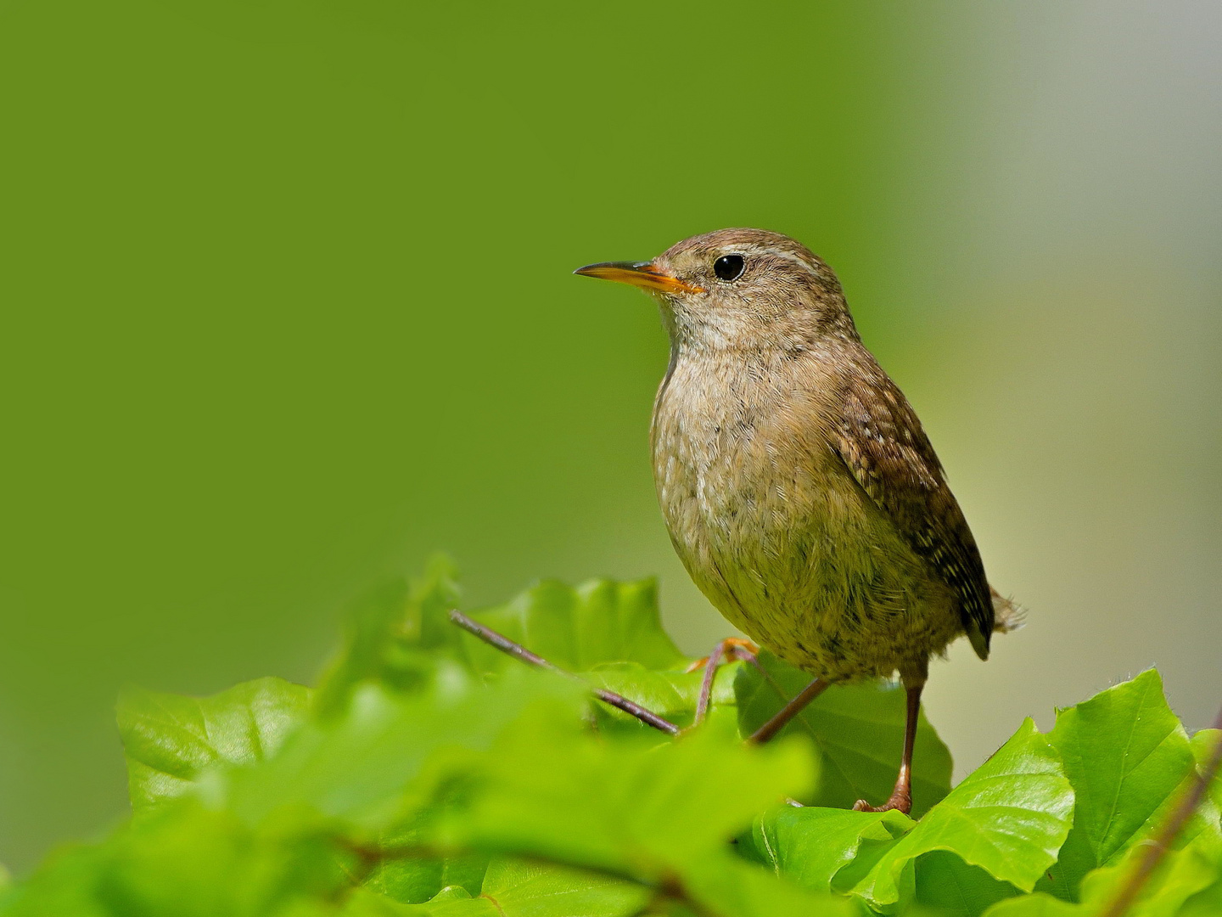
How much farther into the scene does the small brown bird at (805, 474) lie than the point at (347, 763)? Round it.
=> about 10 centimeters
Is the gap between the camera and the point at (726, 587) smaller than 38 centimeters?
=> yes
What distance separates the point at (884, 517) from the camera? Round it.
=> about 21 centimeters
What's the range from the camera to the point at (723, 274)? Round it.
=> about 24 centimeters
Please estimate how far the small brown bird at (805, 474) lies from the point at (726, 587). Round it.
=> about 2 centimeters
